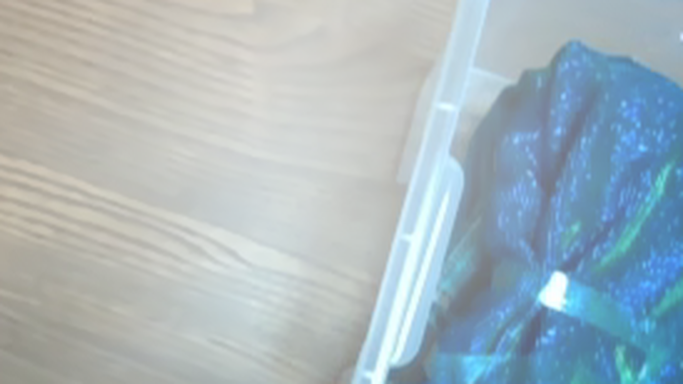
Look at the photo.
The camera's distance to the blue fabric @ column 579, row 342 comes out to 31.6 centimetres.
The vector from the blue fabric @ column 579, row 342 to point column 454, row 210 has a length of 6.9 centimetres.
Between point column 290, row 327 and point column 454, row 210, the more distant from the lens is point column 290, row 327.
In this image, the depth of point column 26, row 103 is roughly 40.8 centimetres.
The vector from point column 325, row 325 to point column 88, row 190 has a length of 14.0 centimetres.
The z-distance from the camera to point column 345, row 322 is 41.7 centimetres.
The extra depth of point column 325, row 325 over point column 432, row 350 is 9.8 centimetres.
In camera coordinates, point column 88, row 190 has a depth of 40.6 centimetres.
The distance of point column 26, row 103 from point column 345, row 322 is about 20.0 centimetres.
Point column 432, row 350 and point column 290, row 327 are 11.3 centimetres apart.
